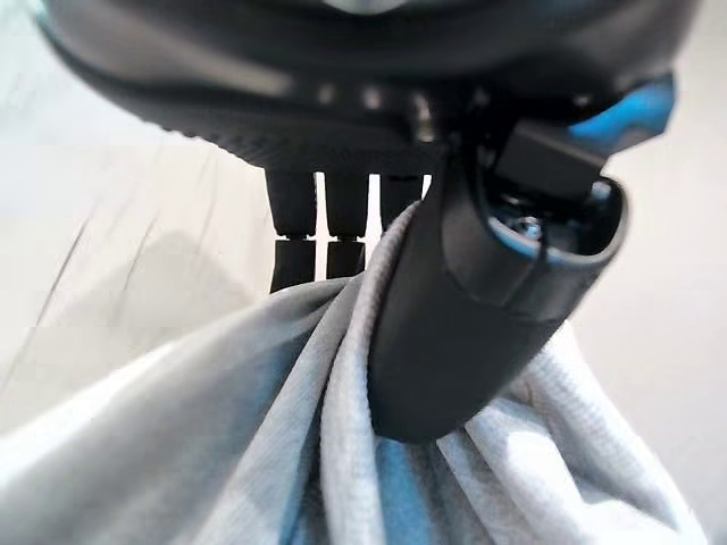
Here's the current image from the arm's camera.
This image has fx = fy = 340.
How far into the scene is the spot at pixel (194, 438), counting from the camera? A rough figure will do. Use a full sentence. The camera sees the spot at pixel (194, 438) at a depth of 102 mm.
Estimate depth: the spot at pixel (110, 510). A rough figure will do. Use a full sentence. From where the picture was taken, the spot at pixel (110, 510) is about 100 mm away.
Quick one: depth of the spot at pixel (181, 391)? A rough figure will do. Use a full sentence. The camera depth at the spot at pixel (181, 391) is 106 mm.
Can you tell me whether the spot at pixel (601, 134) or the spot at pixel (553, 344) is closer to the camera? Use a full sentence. Measured from the camera, the closer of the spot at pixel (601, 134) and the spot at pixel (553, 344) is the spot at pixel (601, 134).
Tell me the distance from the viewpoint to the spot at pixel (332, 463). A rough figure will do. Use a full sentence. Seen from the camera, the spot at pixel (332, 463) lies at a depth of 67 mm.
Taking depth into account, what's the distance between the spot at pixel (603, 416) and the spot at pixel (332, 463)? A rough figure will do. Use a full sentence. The vector from the spot at pixel (603, 416) to the spot at pixel (332, 463) has a length of 59 mm.
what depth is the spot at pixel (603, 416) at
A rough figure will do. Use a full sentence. Along the camera's viewing axis, the spot at pixel (603, 416) is 76 mm out.
